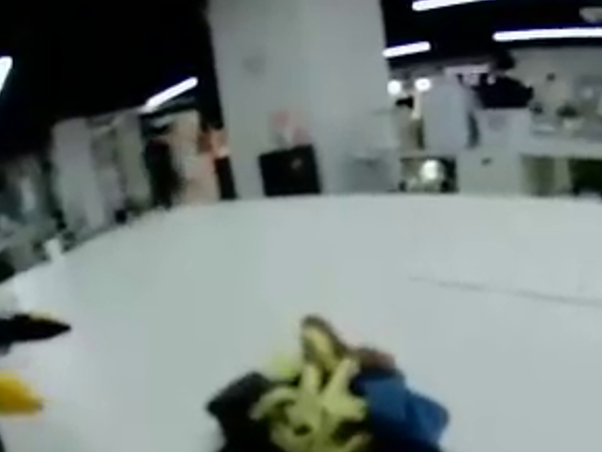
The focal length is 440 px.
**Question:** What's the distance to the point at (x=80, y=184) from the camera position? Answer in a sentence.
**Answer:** As far as I can tell, the point at (x=80, y=184) is 5.38 m from the camera.

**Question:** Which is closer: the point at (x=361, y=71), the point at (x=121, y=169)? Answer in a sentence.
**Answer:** Between the point at (x=361, y=71) and the point at (x=121, y=169), the one that comes first in depth is the point at (x=361, y=71).

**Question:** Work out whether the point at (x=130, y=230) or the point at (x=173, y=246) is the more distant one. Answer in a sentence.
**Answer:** Given the point at (x=130, y=230) and the point at (x=173, y=246), the farther one from the lens is the point at (x=130, y=230).

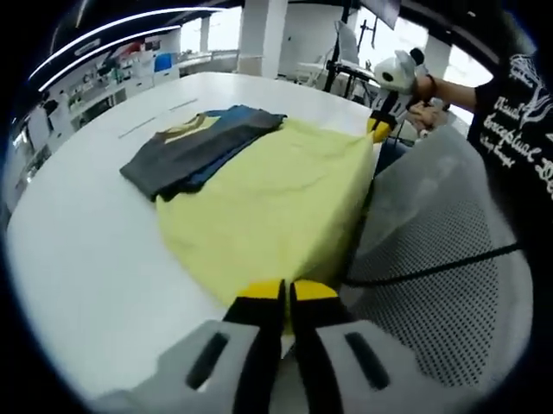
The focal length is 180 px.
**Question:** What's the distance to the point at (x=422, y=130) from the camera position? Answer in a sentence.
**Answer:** As far as I can tell, the point at (x=422, y=130) is 1.23 m from the camera.

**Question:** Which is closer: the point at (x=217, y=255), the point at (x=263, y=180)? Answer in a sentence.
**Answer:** Between the point at (x=217, y=255) and the point at (x=263, y=180), the one that comes first in depth is the point at (x=217, y=255).

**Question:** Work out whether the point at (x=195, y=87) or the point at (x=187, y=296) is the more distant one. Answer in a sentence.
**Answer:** Given the point at (x=195, y=87) and the point at (x=187, y=296), the farther one from the lens is the point at (x=195, y=87).

